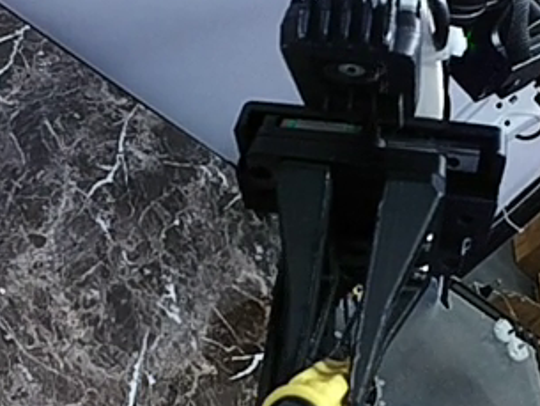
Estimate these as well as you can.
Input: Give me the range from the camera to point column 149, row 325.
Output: 52 centimetres.
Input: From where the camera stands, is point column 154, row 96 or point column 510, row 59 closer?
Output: Point column 510, row 59.
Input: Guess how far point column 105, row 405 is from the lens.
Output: 44 centimetres.
